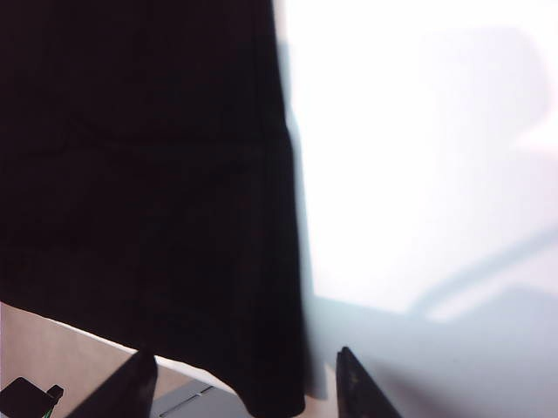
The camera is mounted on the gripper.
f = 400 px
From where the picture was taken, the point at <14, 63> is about 8 inches away.
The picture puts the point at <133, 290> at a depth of 7 inches.
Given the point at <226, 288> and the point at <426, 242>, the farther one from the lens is the point at <226, 288>.
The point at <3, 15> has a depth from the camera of 8 inches.
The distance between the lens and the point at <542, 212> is 4 inches.
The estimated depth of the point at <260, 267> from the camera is 6 inches.
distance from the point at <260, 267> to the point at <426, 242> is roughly 2 inches
